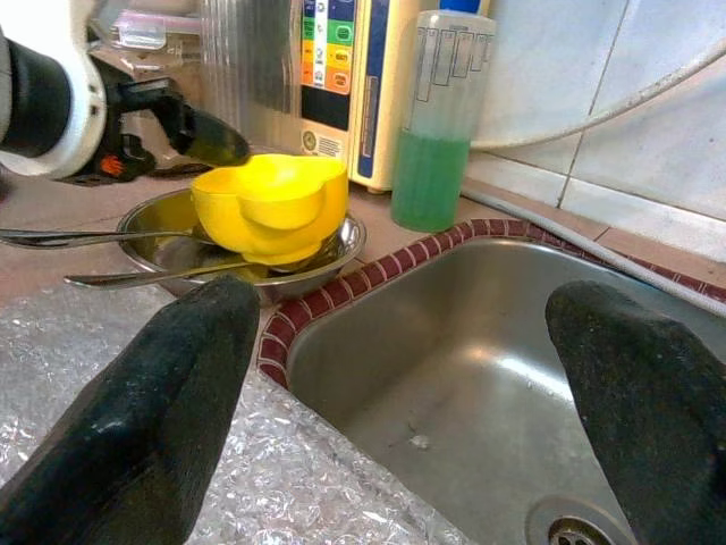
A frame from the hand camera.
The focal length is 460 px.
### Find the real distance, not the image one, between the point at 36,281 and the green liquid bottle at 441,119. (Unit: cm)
Estimated: 30.2 cm.

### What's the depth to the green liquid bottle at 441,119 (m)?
0.359 m or so.

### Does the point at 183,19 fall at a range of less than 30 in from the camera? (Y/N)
Y

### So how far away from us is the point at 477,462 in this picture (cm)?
39.0 cm, roughly.

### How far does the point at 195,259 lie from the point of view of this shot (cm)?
That's 32.4 cm.

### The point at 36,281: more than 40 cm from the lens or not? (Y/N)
N

